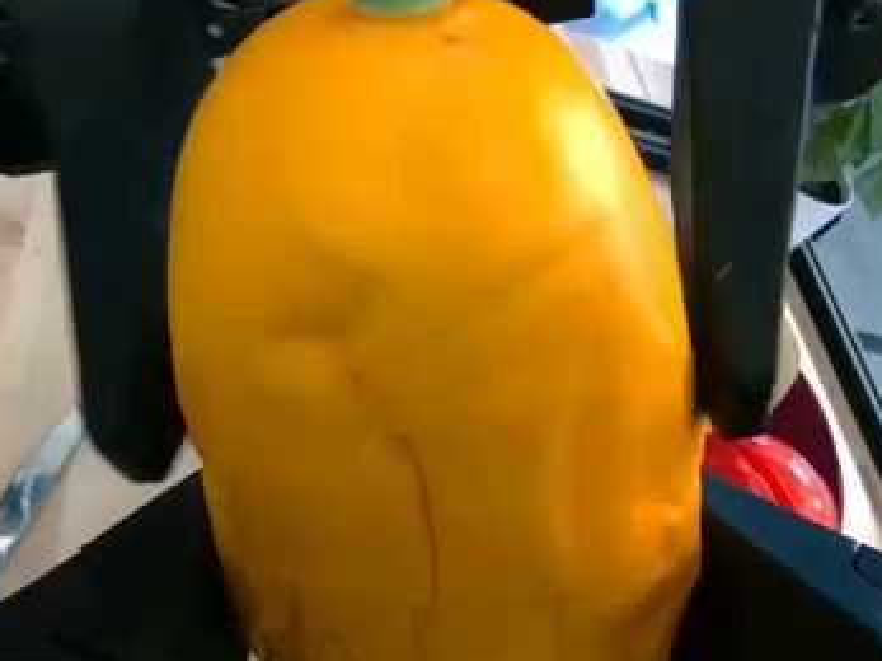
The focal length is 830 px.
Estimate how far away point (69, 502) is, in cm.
39.7
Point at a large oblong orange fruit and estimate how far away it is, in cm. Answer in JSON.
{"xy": [433, 352], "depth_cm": 6.6}
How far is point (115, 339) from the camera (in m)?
0.09
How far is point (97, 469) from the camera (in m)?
0.41
